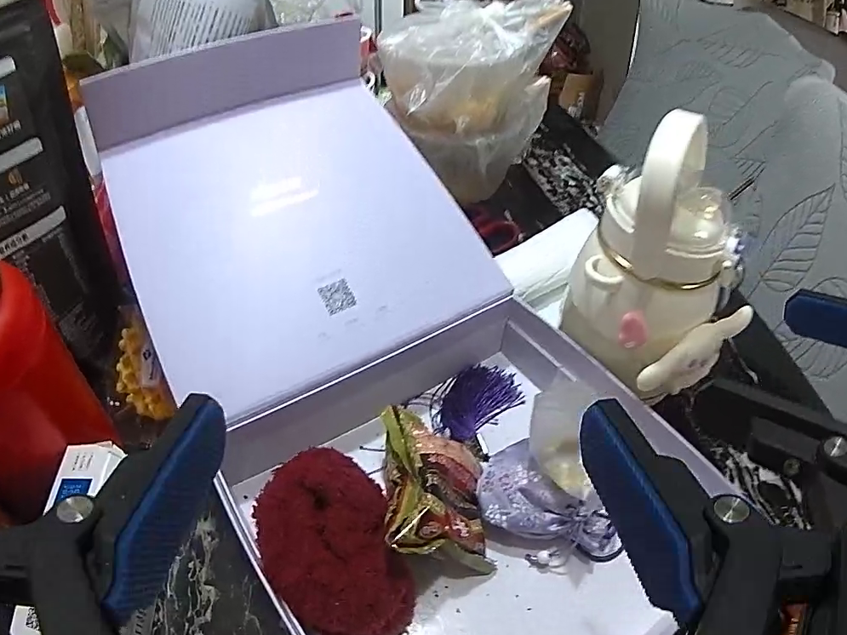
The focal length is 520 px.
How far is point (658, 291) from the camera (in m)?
0.262
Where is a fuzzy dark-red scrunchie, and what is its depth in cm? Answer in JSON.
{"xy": [328, 537], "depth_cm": 22.5}
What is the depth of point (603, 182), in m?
0.290
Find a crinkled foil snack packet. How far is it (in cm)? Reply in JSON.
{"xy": [430, 498], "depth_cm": 22.4}
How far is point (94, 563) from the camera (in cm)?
6.1
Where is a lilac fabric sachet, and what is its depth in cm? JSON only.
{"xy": [528, 504], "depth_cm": 25.1}
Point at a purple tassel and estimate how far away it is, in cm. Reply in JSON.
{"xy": [477, 394], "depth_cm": 33.9}
